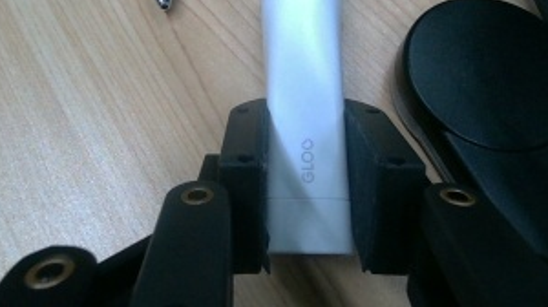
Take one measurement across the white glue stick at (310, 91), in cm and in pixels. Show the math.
True size: about 1.8 cm
Edge pixels: (266, 94), (341, 90)
Size in pixels = sqrt((341 - 266)^2 + (94 - 90)^2) = 75 px
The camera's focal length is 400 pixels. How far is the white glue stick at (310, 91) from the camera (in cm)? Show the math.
Depth = focal length * true size / size in pixels = 400 * 1.8 / 75 = 9.6 cm
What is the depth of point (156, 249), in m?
0.058
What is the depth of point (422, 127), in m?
0.109
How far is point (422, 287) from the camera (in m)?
0.069
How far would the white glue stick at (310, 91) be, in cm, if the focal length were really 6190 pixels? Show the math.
Depth = focal length * true size / size in pixels = 6190 * 1.8 / 75 = 148.6 cm
